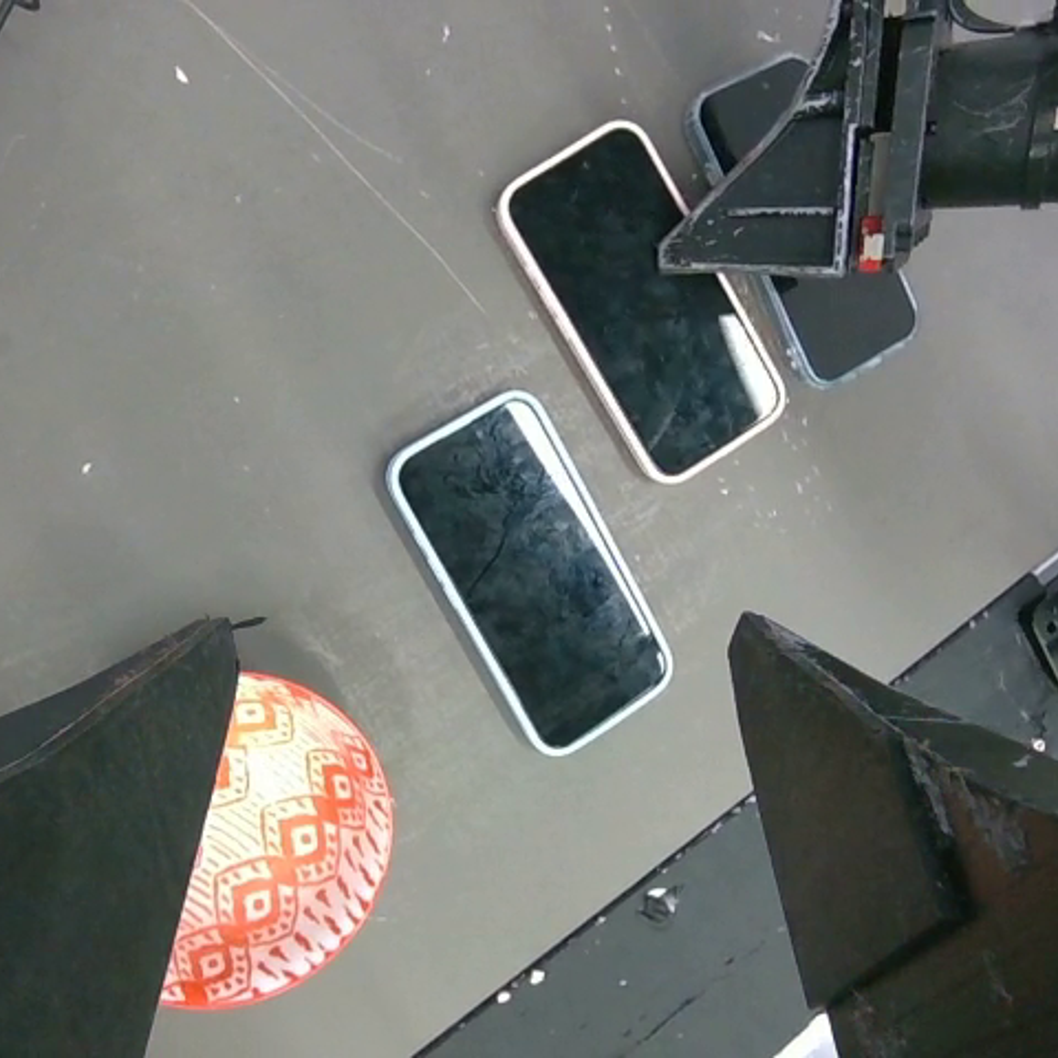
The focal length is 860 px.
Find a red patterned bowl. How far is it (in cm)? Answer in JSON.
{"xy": [298, 832], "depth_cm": 33.7}
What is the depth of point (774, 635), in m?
0.132
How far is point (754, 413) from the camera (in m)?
0.408
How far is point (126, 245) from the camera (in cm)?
33.6
